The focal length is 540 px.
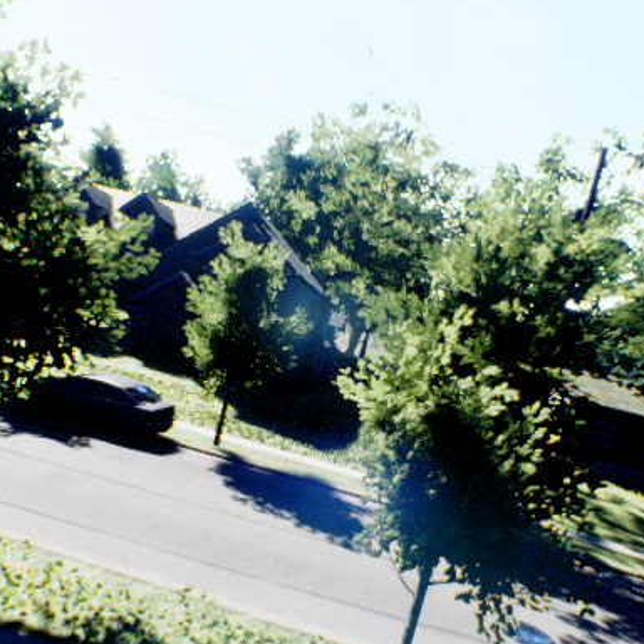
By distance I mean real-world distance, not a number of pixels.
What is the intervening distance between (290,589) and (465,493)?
539 cm

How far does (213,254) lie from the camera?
30.7m

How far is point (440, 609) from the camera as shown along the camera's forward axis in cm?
937

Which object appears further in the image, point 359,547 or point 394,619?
point 359,547

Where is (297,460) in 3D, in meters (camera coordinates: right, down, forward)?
(-0.86, 5.02, 18.84)

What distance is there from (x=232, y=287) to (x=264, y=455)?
19.1 feet

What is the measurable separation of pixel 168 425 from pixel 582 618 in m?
12.8

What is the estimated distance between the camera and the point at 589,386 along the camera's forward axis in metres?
34.3

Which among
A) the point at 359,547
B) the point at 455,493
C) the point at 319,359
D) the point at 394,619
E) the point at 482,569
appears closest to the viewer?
the point at 455,493

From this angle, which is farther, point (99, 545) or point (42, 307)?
point (99, 545)

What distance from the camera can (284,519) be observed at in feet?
40.8

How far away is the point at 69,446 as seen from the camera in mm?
14186

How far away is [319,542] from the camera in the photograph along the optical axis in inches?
449

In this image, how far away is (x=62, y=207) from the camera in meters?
8.20

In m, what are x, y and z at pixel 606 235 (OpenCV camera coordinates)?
(3.27, -0.96, 6.29)

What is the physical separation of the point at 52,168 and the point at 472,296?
667 centimetres

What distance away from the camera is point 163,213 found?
128 feet

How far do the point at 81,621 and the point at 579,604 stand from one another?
1047 cm

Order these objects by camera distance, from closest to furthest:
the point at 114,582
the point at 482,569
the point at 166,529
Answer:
the point at 482,569 → the point at 114,582 → the point at 166,529

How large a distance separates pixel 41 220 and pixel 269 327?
11081 mm

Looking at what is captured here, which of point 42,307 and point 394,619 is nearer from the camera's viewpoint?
point 42,307

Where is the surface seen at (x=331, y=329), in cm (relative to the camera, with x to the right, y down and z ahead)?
(95, 94, 5230)

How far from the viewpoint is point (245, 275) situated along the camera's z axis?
1767 centimetres
